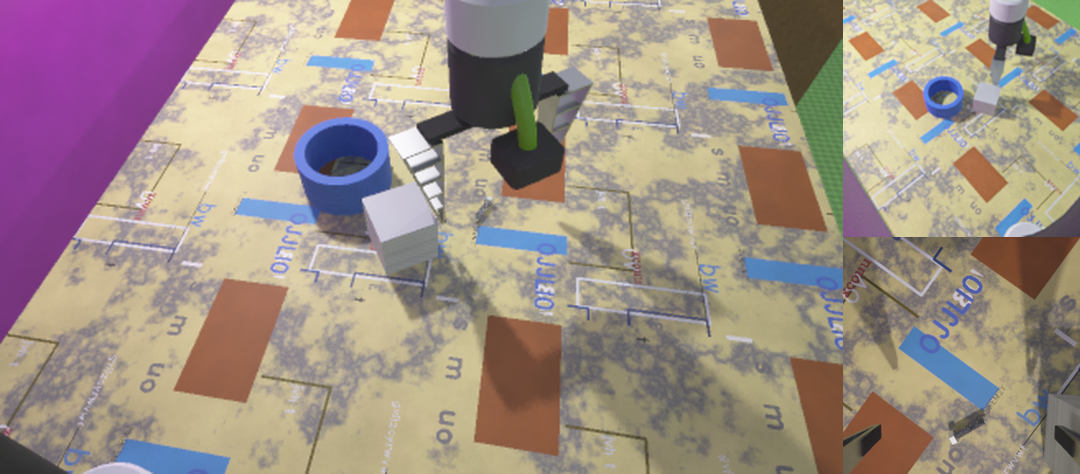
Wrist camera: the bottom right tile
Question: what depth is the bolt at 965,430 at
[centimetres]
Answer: ~11.8 centimetres

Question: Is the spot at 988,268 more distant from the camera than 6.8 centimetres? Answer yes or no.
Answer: yes

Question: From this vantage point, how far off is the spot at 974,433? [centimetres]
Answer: ~12.4 centimetres

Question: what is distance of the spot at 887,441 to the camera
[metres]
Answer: ~0.130 metres

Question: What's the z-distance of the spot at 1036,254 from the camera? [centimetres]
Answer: ~11.9 centimetres

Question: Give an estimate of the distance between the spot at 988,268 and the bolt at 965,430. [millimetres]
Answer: ~134 millimetres

